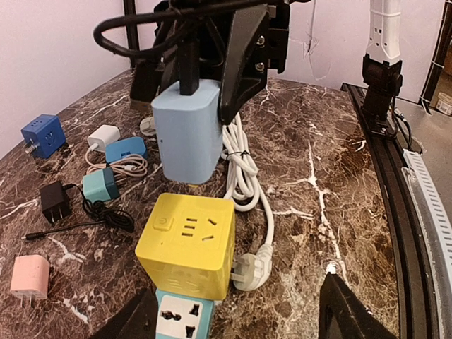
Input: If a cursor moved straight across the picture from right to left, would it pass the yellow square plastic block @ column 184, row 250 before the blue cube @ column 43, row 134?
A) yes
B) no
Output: A) yes
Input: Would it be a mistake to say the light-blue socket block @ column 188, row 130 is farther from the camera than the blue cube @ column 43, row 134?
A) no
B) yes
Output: B) yes
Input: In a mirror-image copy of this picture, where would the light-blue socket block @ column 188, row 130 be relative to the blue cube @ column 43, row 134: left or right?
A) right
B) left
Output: B) left
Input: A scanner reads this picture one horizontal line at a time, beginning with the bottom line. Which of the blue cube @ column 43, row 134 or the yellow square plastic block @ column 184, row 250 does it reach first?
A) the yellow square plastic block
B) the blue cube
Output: A) the yellow square plastic block
